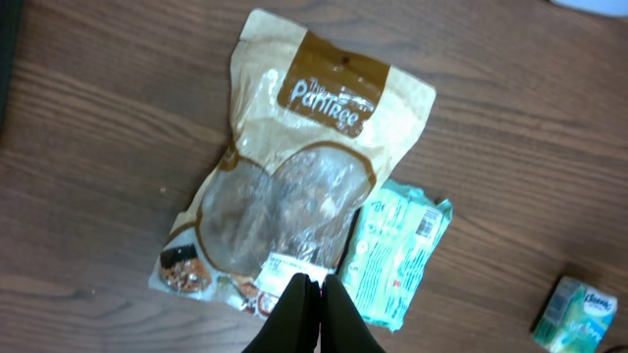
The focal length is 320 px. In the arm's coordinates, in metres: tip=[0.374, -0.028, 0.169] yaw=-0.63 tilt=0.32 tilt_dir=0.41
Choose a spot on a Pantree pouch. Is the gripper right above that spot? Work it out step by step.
Pantree pouch: at (330, 109)
Going straight down, the gripper lands at: (281, 190)
Error right in the picture ≈ 0.036 m
Error up in the picture ≈ 0.057 m
Picture right, in the arm's axes = (cos(yaw), sin(yaw)) = (cos(-0.63), sin(-0.63)) = (0.808, -0.589)
Picture up, in the arm's axes = (-sin(yaw), cos(yaw)) = (0.589, 0.808)
Move = error right × picture right + error up × picture up = 0.036 × (0.808, -0.589) + 0.057 × (0.589, 0.808) = (0.063, 0.025) m
Target = tip + move = (0.374, -0.028) + (0.063, 0.025) = (0.437, -0.003) m
Length of the move = √(0.063² + 0.025²) = 0.068 m
Lined up (within 0.02 m)? 0.068 ≥ 0.02, so no
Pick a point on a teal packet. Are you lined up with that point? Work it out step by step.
Teal packet: at (402, 224)
Going straight down, the gripper lands at: (281, 190)
Error right in the picture ≈ 0.103 m
Error up in the picture ≈ -0.035 m
Picture right, in the arm's axes = (cos(yaw), sin(yaw)) = (cos(-0.63), sin(-0.63)) = (0.808, -0.589)
Picture up, in the arm's axes = (-sin(yaw), cos(yaw)) = (0.589, 0.808)
Move = error right × picture right + error up × picture up = 0.103 × (0.808, -0.589) + (-0.035) × (0.589, 0.808) = (0.063, -0.089) m
Target = tip + move = (0.374, -0.028) + (0.063, -0.089) = (0.437, -0.117) m
Length of the move = √(0.063² + (-0.089)²) = 0.109 m
Lined up (within 0.02 m)? 0.109 ≥ 0.02, so no
